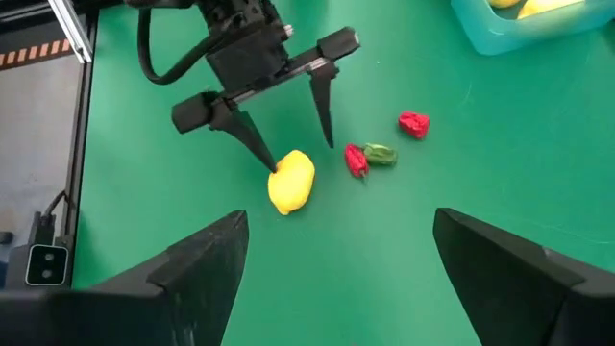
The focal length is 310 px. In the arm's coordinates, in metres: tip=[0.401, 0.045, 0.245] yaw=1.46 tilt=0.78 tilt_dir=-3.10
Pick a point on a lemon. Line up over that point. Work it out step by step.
Lemon: pixel (291, 181)
Spot straight below the gripper: (350, 279)
Offset right in the picture ≈ -0.056 m
Offset up in the picture ≈ 0.098 m
Picture right, in the arm's axes = (cos(yaw), sin(yaw)) = (cos(1.46), sin(1.46)) = (0.111, 0.994)
Picture up, in the arm's axes = (-sin(yaw), cos(yaw)) = (-0.994, 0.111)
Move = offset right * picture right + offset up * picture up = -0.056 * (0.111, 0.994) + 0.098 * (-0.994, 0.111) = (-0.104, -0.045) m
Goal = tip + move = (0.401, 0.045) + (-0.104, -0.045) = (0.297, 0.000) m
Distance to move = sqrt((-0.104)^2 + (-0.045)^2) = 0.113 m
Already lined up (within 0.02 m)? 0.113 >= 0.02, so no
